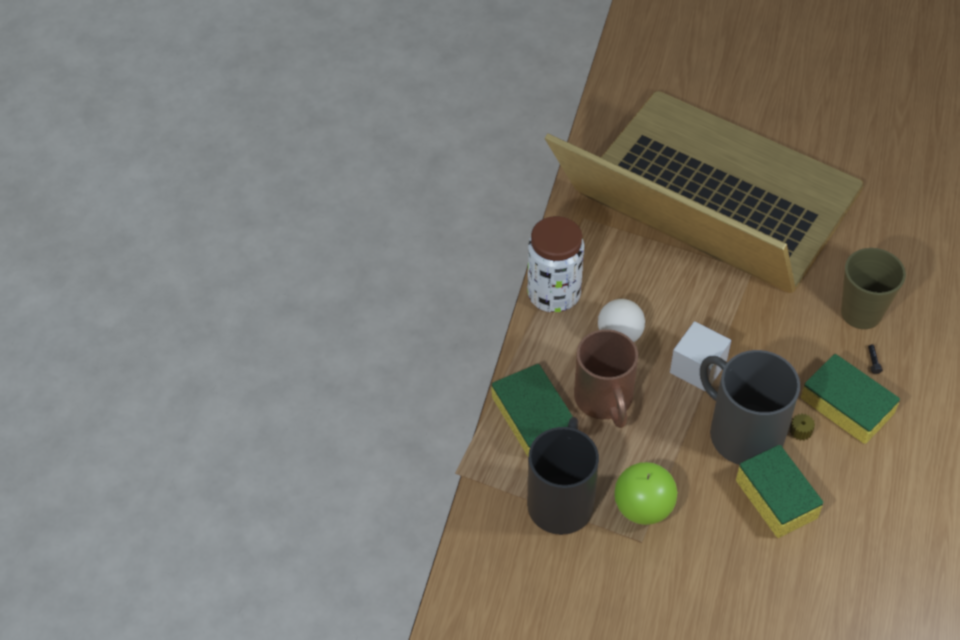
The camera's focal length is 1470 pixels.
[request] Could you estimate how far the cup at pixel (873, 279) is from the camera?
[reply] roughly 1.82 meters
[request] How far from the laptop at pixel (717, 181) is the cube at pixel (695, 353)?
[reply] roughly 0.31 meters
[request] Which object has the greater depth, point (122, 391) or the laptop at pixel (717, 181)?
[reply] point (122, 391)
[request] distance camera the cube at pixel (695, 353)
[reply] roughly 1.74 meters
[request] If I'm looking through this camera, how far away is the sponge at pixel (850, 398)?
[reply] roughly 1.72 meters
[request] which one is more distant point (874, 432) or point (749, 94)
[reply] point (749, 94)
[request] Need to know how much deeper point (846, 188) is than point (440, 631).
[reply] roughly 0.35 meters
